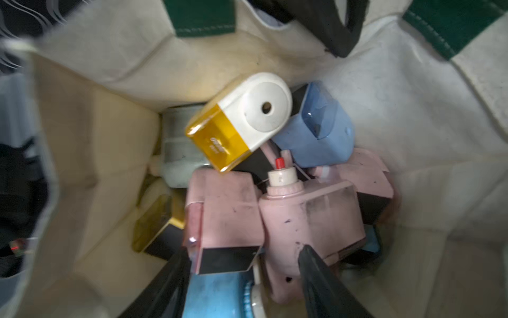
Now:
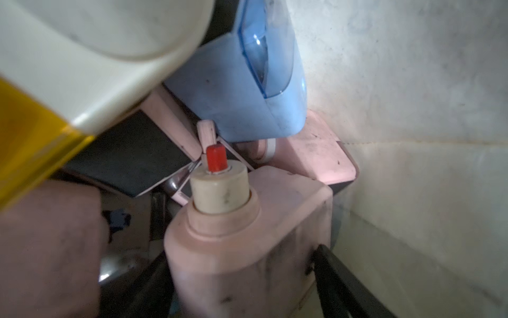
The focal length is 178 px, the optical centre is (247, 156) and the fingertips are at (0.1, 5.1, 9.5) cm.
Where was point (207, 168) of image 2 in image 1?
[275, 168]
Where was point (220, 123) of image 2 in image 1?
[295, 154]
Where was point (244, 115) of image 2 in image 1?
[307, 149]
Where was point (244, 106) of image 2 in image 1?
[307, 144]
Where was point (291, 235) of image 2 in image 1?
[320, 199]
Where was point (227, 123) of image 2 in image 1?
[299, 155]
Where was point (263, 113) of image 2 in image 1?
[318, 148]
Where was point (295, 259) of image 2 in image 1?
[327, 215]
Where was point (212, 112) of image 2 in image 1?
[291, 148]
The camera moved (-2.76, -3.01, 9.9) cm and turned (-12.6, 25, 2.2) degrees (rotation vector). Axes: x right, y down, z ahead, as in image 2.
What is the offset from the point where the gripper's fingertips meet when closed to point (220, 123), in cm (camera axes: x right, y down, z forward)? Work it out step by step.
In image 1: (295, 154)
Lens distortion: small, but non-square pixels can throw off triangulation
Depth ≈ 11.5 cm
Right of the camera = (x - centre x) * depth / focal length = (220 - 247) * 11.5 / 178 = -1.7 cm
Down from the camera = (y - centre y) * depth / focal length = (123 - 156) * 11.5 / 178 = -2.1 cm
From the fingertips = (right, down, depth) - fingertips = (-1.7, -2.1, 11.5) - (0.1, 5.1, 9.5) = (-1.8, -7.2, 2.0) cm
Between the fingers? no
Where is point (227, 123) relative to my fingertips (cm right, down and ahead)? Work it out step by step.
In image 1: (299, 155)
Lens distortion: small
With the camera's turn undone = (299, 155) rotated by (12.6, -25, -2.2) degrees = (219, 115)
Parallax in x = 219 - 227 = -8 px, too small to triangulate
Depth ≈ 11.5 cm
Right of the camera = (x - centre x) * depth / focal length = (227 - 247) * 11.5 / 178 = -1.3 cm
Down from the camera = (y - centre y) * depth / focal length = (123 - 156) * 11.5 / 178 = -2.1 cm
From the fingertips = (right, down, depth) - fingertips = (-1.3, -2.1, 11.5) - (0.1, 5.1, 9.5) = (-1.4, -7.2, 2.0) cm
Between the fingers? no
